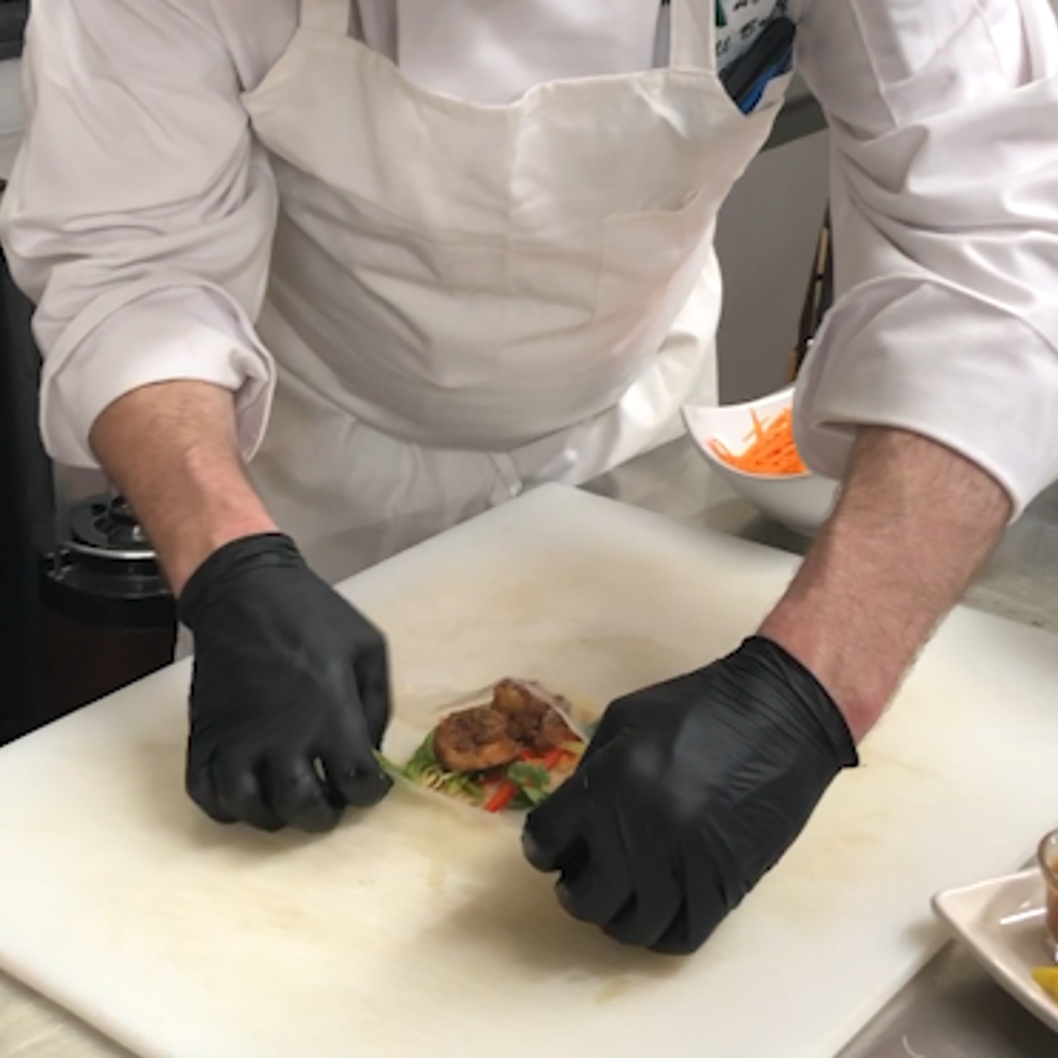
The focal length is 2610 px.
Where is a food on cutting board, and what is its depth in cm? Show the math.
Location: (500, 748)
Edge pixels: (394, 777), (574, 728)
Span in the image = sqrt((574 - 394)^2 + (777 - 728)^2) = 187 px
Real span ≈ 10.1 cm
Distance = focal length * real span / span in the image = 2610 * 10.1 / 187 = 141.0 cm
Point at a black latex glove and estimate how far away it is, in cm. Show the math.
Location: (691, 797)
Edge pixels: (568, 911), (817, 680)
Span in the image = sqrt((817 - 568)^2 + (911 - 680)^2) = 340 px
Real span ≈ 16.9 cm
Distance = focal length * real span / span in the image = 2610 * 16.9 / 340 = 129.7 cm
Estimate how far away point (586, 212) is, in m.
1.591
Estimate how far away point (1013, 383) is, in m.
1.437
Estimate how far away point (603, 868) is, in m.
1.277
